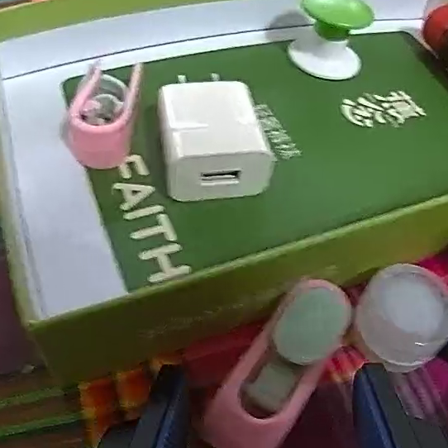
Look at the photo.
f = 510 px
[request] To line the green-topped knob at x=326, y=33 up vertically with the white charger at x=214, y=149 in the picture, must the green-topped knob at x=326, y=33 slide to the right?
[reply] no
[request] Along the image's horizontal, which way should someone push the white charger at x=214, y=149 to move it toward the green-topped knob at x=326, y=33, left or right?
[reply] right
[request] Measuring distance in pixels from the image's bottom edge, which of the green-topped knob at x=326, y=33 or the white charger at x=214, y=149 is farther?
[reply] the green-topped knob
